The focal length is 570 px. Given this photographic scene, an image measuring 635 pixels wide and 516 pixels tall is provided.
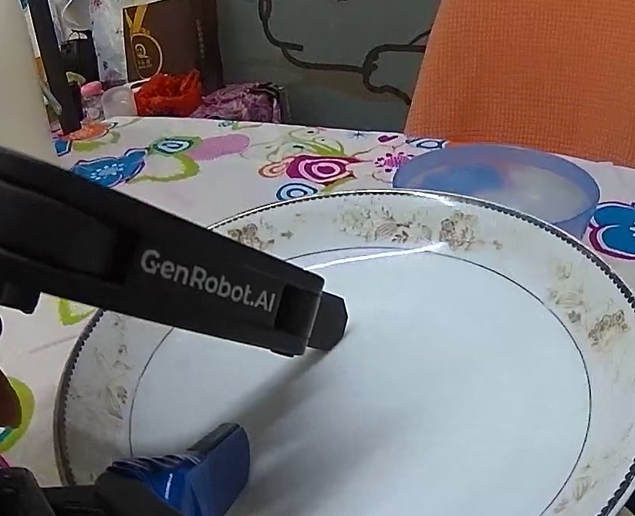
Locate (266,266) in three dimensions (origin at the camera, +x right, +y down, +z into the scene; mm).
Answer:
(-10, 2, 113)

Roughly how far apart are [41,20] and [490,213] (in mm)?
606

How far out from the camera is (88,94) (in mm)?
1581

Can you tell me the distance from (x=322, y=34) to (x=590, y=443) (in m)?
1.540

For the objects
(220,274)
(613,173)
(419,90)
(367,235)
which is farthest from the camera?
(419,90)

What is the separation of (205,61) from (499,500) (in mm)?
1645

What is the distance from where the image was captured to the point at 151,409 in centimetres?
16.0

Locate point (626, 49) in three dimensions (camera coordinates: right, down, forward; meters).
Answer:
(0.401, -0.291, 0.662)

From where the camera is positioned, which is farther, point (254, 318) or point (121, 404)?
point (121, 404)

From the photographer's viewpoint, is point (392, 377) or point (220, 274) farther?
point (392, 377)

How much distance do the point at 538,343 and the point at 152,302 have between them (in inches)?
4.46

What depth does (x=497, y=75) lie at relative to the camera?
0.786 m

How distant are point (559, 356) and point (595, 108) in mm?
672

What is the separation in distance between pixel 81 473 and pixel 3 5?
341 millimetres

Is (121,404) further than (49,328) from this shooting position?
No

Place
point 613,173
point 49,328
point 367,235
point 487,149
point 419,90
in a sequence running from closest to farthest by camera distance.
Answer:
point 367,235
point 49,328
point 487,149
point 613,173
point 419,90

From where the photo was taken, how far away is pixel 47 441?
21.4cm

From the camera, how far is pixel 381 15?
1404 millimetres

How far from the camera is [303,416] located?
0.160m

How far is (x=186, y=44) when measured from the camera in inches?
60.81

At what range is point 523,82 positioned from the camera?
765 millimetres

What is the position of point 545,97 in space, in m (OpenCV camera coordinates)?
(0.313, -0.232, 0.747)

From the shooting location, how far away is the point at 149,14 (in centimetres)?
149.2
